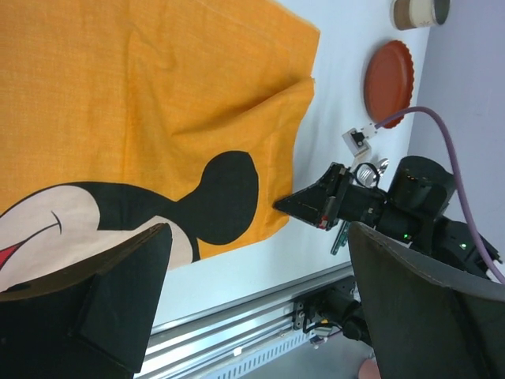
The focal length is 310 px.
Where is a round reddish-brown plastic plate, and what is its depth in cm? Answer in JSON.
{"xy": [390, 71], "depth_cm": 63.7}
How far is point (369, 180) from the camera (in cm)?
66.7
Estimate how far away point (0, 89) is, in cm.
26.4
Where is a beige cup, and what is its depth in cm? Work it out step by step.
Pixel: (409, 13)
Edge pixels: (391, 15), (447, 15)
Apparent size = 447 − 391 = 56 px
Real size ≈ 10.0 cm
Distance from the camera = focal length × real size / apparent size = 310 × 10.0 / 56 = 55.4 cm
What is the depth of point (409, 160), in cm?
39.0
